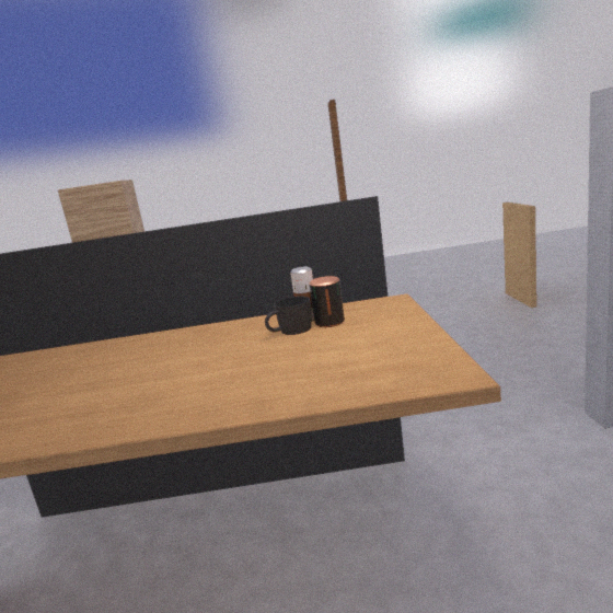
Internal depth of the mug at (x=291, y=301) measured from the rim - 0.068 meters
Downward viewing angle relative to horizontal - 16 deg
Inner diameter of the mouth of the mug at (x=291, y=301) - 0.084 meters
